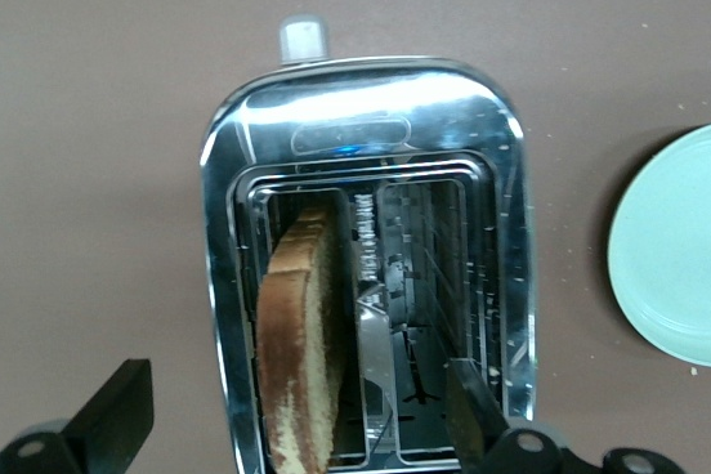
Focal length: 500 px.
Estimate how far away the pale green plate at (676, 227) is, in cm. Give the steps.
Real size ~ 17.3 cm
Edges: (674, 142), (674, 354)
Size in pixels = 354 - 142 = 212 px
Depth = focal length * real size / size in pixels = 500 * 17.3 / 212 = 40.8 cm
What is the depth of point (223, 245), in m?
0.227
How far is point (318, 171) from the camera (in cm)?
22.1
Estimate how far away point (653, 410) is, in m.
0.428
